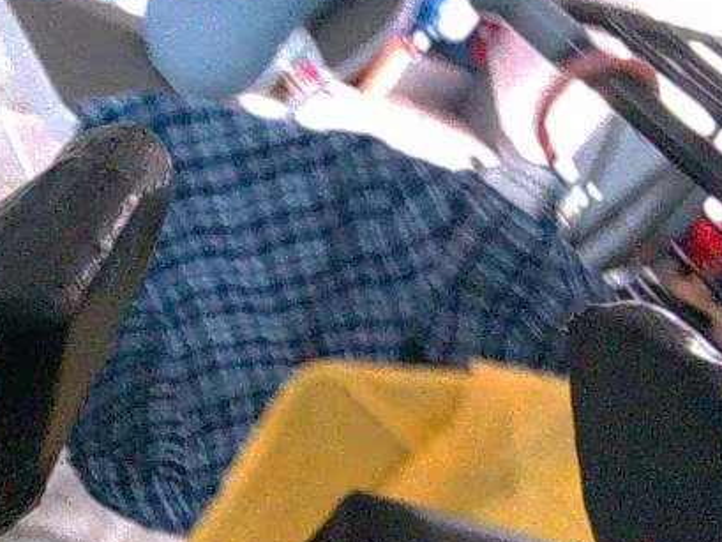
### Given the spot at (226, 198) and the spot at (703, 507), return the one farther from the camera.
spot at (226, 198)

### In terms of depth, which comes first from the camera: the spot at (715, 410) or the spot at (447, 271)?
spot at (715, 410)

### depth from camera for the spot at (138, 482)
Measure in metres. Roughly is fine. Leave out the unit.
0.39

### Not the pixel distance, the real one: how far is the spot at (226, 198) from the spot at (447, 271)? Measure in metres. Roughly is fine. Leave out the unit.
0.12

### The spot at (585, 366) is how far from the camera? Measure in metres. Roughly is fine. Leave out the unit.
0.10

